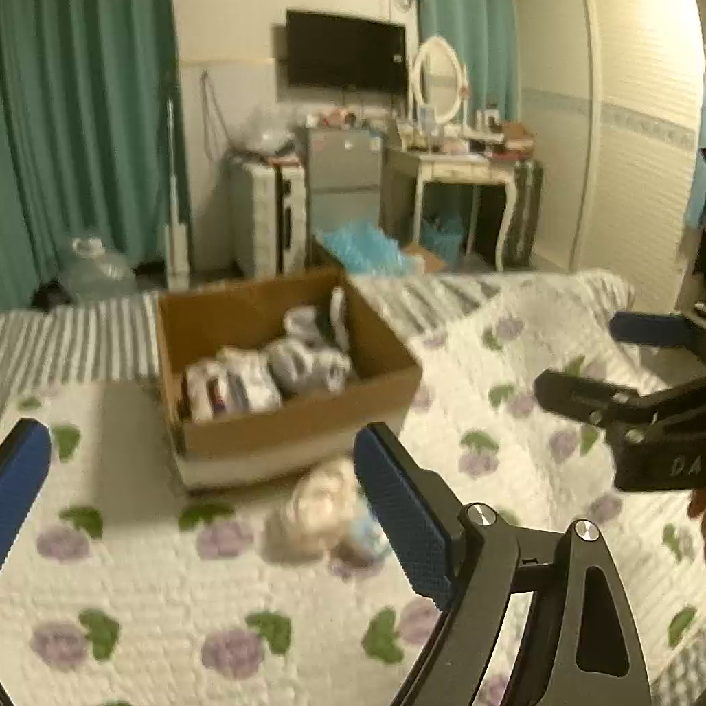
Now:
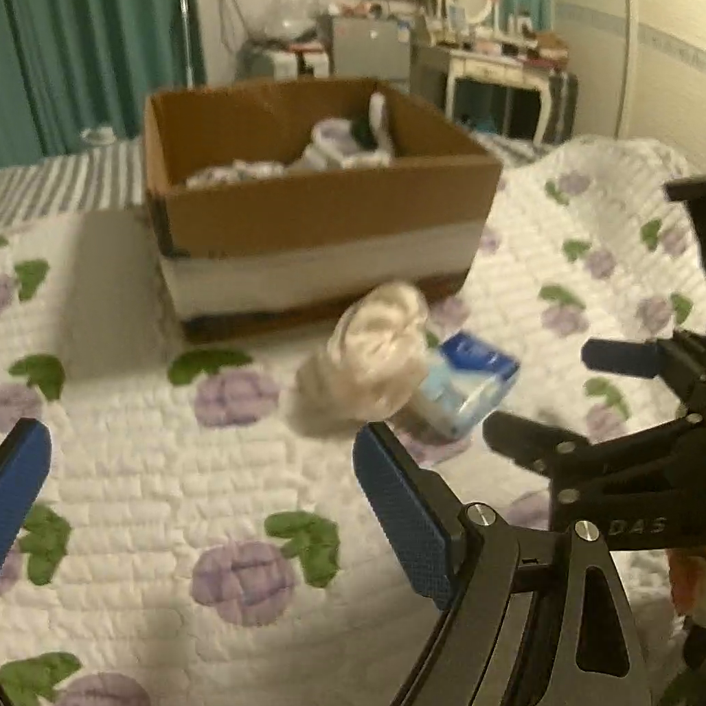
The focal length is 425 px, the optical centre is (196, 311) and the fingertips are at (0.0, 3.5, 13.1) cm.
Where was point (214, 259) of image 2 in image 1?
[212, 459]
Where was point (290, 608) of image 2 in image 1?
[262, 667]
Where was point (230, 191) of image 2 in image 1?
[225, 424]
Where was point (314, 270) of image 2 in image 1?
[281, 456]
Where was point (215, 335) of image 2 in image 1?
[209, 495]
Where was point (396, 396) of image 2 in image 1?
[330, 540]
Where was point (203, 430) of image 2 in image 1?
[203, 561]
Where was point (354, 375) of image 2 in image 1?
[303, 527]
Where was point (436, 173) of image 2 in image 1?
[371, 390]
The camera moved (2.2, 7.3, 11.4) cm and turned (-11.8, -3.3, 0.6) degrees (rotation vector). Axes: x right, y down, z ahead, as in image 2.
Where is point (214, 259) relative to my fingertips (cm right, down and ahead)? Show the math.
In image 1: (212, 459)
Lens distortion: too large to triangulate
Estimated depth ≈ 21.7 cm
Right of the camera = (x - centre x) × depth / focal length = (214 - 196) × 21.7 / 425 = 0.9 cm
Down from the camera = (y - centre y) × depth / focal length = (259 - 311) × 21.7 / 425 = -2.7 cm
From the fingertips = (right, down, depth) - fingertips = (0.9, -2.7, 21.7) - (0.0, 3.5, 13.1) = (0.9, -6.2, 8.6) cm
Is that point where the fingertips would close? no
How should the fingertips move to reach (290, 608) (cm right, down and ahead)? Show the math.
In image 1: (262, 667)
Lens distortion: too large to triangulate
Estimated depth ≈ 14.4 cm
Right of the camera ≈ 4.0 cm
Down from the camera ≈ 12.5 cm
From the fingertips = (right, down, depth) - fingertips = (4.0, 12.5, 14.4) - (0.0, 3.5, 13.1) = (4.0, 9.0, 1.3) cm
Is that point where the fingertips would close? no
